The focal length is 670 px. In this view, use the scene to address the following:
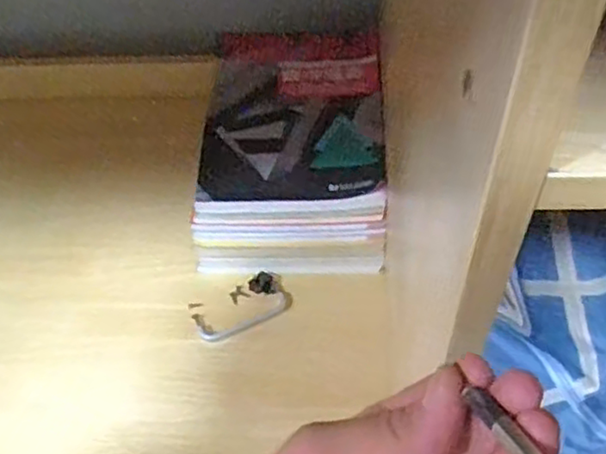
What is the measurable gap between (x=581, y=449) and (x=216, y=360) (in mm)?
518

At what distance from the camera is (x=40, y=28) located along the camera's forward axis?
0.976 metres

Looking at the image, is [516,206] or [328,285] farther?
[328,285]

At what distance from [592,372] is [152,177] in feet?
1.964

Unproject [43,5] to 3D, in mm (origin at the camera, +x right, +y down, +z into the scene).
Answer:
(-371, -317, 956)

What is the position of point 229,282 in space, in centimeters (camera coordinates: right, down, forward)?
(-8.5, 6.4, 77.2)

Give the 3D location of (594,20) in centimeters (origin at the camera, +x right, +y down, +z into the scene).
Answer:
(6.6, -4.7, 15.1)

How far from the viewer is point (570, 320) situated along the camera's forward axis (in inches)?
29.80

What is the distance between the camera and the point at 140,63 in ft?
3.162

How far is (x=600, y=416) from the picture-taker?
0.885 metres

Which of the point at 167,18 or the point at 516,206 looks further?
the point at 167,18

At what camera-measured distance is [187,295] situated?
771 millimetres

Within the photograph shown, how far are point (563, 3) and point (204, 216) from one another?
1.988 feet

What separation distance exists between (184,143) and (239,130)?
17.7 cm

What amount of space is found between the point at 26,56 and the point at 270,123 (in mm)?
450

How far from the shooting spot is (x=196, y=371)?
727 mm

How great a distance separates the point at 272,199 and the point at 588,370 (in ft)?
1.317

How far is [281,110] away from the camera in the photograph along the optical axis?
2.595 feet

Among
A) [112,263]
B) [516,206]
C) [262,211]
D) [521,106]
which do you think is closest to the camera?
[521,106]

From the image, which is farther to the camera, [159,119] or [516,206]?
[159,119]

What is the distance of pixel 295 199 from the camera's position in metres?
0.726

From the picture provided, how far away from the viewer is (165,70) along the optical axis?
94.8cm

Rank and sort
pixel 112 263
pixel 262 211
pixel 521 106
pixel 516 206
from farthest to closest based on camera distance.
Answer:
1. pixel 112 263
2. pixel 262 211
3. pixel 516 206
4. pixel 521 106
